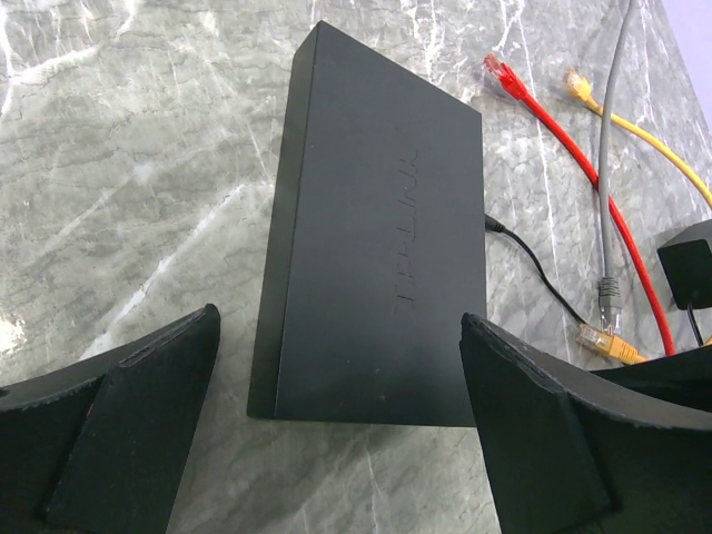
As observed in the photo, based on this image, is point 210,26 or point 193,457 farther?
point 210,26

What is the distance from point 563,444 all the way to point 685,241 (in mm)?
376

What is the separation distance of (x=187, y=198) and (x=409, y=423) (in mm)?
116

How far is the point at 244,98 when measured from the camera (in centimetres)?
18.1

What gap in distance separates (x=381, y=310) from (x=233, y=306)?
0.055 meters

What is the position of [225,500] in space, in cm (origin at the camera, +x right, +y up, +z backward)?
(-4.3, -7.7, -14.4)

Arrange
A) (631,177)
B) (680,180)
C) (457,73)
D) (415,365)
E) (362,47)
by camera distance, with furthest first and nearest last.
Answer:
(680,180), (631,177), (457,73), (362,47), (415,365)

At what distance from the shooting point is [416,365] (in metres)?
0.168

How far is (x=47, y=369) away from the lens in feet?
0.410

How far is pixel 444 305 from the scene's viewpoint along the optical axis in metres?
0.183

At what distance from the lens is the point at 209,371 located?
0.467 feet

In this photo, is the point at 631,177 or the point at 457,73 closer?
the point at 457,73

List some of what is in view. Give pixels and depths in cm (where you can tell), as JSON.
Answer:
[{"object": "black switch", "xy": [379, 234], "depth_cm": 17.2}, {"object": "yellow cable", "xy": [623, 124]}, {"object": "grey cable", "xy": [605, 226]}]

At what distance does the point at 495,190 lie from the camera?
26.4 cm

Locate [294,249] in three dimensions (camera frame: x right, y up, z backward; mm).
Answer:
(-21, 7, -150)

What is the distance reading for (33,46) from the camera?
0.463ft

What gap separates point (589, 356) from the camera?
0.283m

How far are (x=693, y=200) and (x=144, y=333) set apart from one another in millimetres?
544
